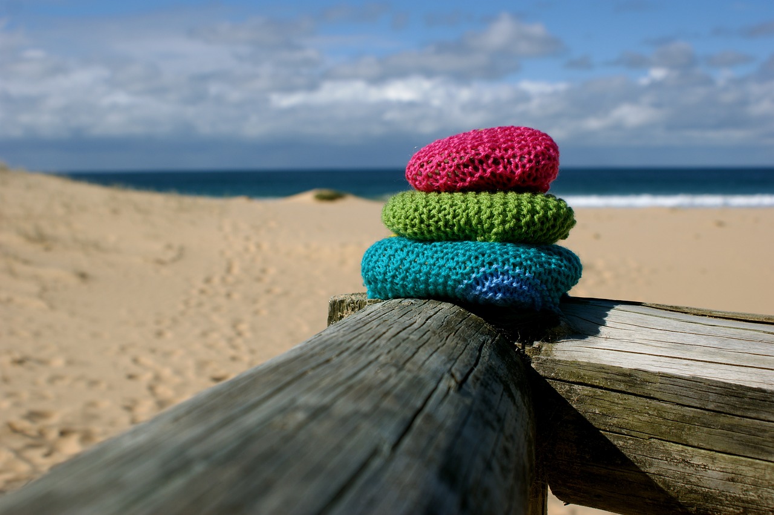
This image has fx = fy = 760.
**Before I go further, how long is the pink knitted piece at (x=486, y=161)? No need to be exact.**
3 inches

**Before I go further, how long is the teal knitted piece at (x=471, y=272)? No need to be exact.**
5 inches

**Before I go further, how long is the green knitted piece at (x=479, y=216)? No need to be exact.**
4 inches

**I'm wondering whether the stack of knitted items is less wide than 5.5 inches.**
yep

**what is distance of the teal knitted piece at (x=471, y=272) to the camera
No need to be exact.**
15 inches

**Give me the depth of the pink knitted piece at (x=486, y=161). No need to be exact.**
16 inches

